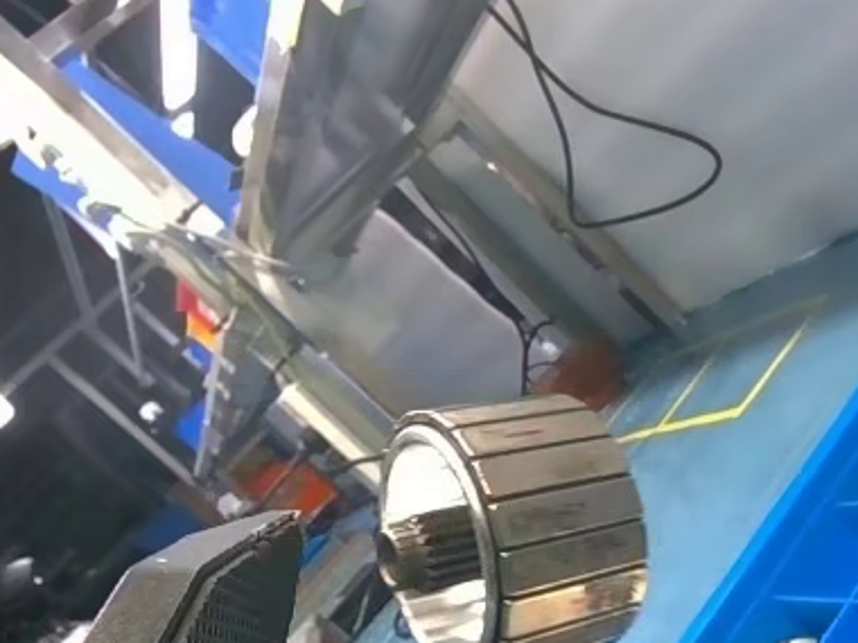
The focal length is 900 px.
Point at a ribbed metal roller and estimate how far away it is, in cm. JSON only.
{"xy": [509, 540], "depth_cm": 10.7}
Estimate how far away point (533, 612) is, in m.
0.11
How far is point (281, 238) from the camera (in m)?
0.94
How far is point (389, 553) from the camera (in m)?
0.12
